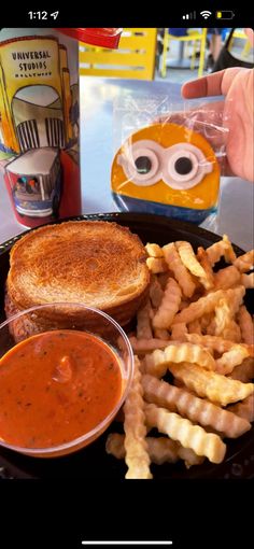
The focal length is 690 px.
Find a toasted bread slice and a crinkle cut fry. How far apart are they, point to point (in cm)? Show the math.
Toasted bread slice: pixel (80, 268), depth ≈ 59.7 cm
Crinkle cut fry: pixel (136, 430), depth ≈ 48.1 cm
Offset in the image plane ≈ 12.2 cm
Depth offset = 59.7 − 48.1 = 11.6 cm
Total distance = √(offset in the image plane² + depth offset²) = √(12.2² + 11.6²) = 16.8 cm
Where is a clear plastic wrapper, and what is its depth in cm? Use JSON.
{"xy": [168, 157], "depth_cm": 68.2}
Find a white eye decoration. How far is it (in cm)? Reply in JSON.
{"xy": [164, 164], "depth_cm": 68.5}
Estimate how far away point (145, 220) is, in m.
0.67
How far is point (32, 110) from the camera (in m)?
0.61
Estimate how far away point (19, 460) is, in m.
0.48
